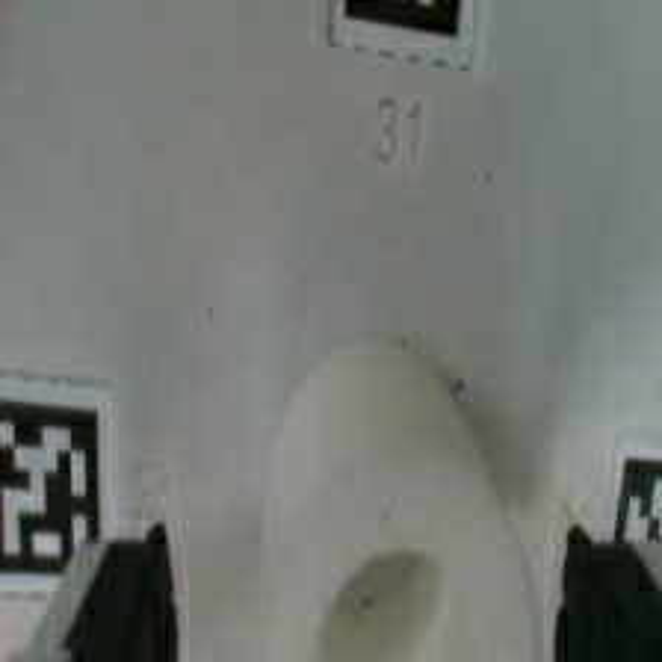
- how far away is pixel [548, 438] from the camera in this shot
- Around 0.096 m
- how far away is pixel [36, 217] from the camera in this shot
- Around 0.083 m
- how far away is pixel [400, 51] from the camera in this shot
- Around 0.083 m
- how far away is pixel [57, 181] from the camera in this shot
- Around 0.082 m
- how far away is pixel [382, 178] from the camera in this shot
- Around 0.086 m
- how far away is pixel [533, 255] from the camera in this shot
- Around 0.091 m
